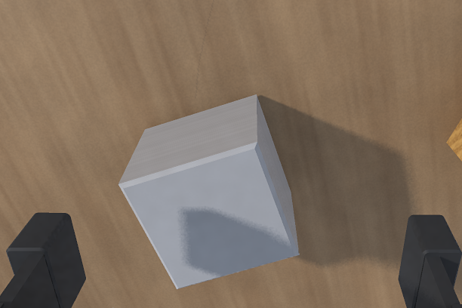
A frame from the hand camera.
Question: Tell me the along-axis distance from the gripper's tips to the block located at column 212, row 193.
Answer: 1.0 inches or so.

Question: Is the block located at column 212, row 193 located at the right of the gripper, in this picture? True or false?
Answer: false

